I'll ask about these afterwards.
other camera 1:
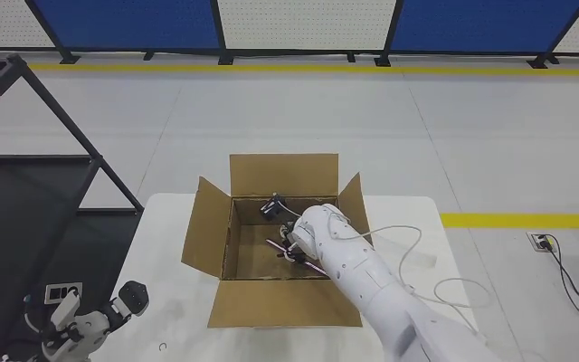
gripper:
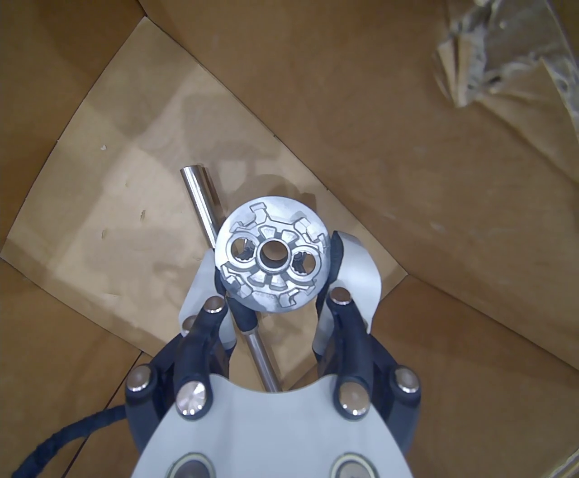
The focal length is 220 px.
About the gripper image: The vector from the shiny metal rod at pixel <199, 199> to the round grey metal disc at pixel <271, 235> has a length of 7 cm.
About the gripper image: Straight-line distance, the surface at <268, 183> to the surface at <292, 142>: 4 cm.
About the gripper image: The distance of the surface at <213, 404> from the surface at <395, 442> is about 5 cm.
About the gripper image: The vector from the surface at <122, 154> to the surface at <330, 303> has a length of 17 cm.
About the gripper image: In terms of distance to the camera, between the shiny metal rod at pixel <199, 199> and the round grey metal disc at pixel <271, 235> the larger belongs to the shiny metal rod.
